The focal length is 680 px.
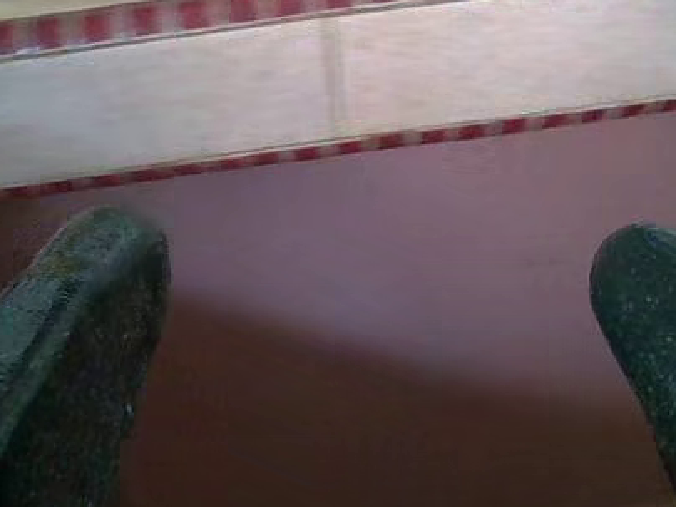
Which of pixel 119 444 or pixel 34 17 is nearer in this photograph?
pixel 119 444

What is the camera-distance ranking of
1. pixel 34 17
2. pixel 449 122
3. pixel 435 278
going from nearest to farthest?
pixel 34 17, pixel 449 122, pixel 435 278

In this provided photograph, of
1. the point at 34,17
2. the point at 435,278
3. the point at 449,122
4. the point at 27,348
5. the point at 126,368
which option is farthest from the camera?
the point at 435,278

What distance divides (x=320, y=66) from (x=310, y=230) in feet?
0.518

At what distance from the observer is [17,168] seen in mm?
299

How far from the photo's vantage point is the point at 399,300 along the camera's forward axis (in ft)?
1.605

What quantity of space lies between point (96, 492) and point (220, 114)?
23.1 centimetres

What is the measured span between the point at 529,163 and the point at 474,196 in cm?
4.0

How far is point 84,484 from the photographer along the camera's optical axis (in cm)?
7.5

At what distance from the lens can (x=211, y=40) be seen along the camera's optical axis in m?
0.264

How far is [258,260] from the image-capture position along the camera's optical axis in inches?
17.22

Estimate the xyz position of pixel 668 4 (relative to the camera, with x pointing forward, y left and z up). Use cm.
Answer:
(27.3, -13.9, 10.5)

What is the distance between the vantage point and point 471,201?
419mm

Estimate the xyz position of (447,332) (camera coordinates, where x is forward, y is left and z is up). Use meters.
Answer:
(0.525, -0.085, -0.061)

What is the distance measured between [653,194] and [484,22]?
0.227 metres

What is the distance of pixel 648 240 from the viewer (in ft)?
0.304

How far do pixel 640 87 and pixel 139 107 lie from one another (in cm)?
22.6

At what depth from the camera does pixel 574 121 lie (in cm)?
31.5

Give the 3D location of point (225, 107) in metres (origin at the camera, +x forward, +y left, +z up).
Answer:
(0.288, 0.049, 0.063)

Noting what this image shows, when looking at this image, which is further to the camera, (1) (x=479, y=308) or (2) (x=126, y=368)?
(1) (x=479, y=308)

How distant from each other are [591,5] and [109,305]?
10.09 inches

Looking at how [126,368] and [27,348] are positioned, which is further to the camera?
[126,368]

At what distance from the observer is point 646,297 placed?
0.301 feet
